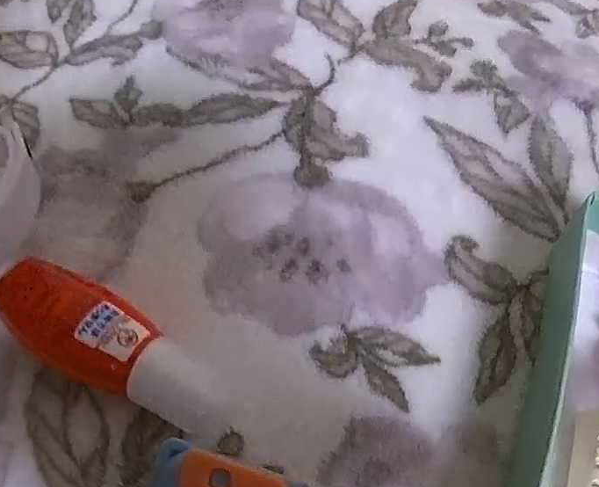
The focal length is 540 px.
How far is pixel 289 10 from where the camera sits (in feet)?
0.761

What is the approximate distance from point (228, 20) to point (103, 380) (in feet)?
0.559

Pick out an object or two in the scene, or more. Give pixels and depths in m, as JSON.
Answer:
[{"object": "teal box", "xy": [566, 269], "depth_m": 0.144}]

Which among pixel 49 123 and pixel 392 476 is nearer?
pixel 392 476

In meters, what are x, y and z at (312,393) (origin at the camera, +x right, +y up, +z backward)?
(0.004, -0.041, -0.145)

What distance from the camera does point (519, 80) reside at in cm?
21.3

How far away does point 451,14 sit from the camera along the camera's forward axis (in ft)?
0.773

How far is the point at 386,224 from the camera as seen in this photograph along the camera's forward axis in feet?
0.571

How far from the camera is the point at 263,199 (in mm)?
178

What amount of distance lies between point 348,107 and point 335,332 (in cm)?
9.0

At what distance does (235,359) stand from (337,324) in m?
0.031

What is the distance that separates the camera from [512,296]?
0.163 meters

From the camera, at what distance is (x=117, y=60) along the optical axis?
21.9cm

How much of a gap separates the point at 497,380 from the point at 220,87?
0.475 feet

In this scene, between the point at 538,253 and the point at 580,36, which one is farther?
the point at 580,36

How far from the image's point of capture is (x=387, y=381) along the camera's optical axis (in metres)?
0.148

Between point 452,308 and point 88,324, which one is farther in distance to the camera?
point 452,308

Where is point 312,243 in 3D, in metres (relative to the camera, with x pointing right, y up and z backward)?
(0.004, 0.000, -0.170)
